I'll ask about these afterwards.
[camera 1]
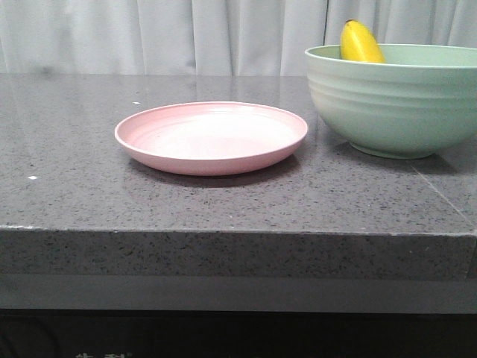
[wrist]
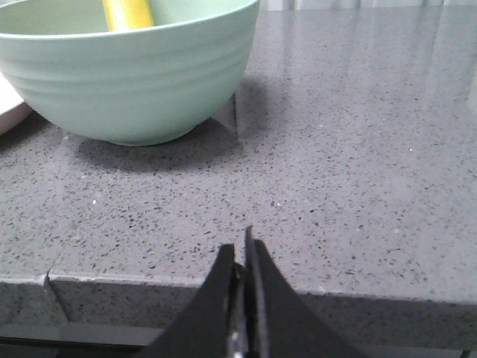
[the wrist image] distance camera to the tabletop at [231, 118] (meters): 0.32
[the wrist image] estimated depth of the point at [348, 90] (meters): 0.36
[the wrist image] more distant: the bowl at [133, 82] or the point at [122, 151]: point at [122, 151]
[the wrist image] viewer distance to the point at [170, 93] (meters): 0.22
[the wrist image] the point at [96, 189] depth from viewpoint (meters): 0.24
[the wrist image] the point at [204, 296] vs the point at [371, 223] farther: point at [371, 223]
